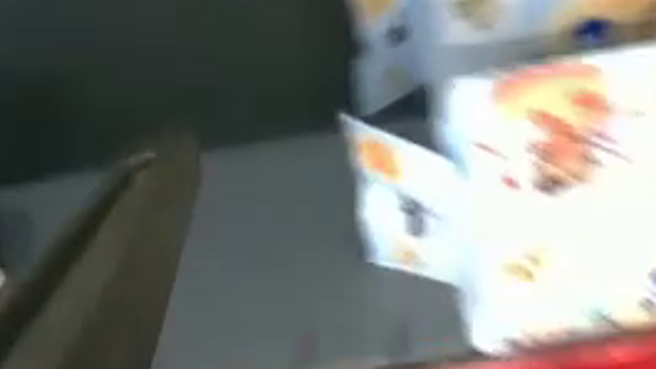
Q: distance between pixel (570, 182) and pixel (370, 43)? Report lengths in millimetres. Approximately 152 millimetres.
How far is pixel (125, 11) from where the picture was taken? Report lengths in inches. 19.8 inches from the camera.
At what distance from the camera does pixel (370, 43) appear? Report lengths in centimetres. Estimated at 38.6 centimetres.
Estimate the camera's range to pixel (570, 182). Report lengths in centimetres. Its depth is about 26.2 centimetres.
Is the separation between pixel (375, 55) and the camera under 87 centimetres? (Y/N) Y
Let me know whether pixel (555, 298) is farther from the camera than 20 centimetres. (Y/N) Y
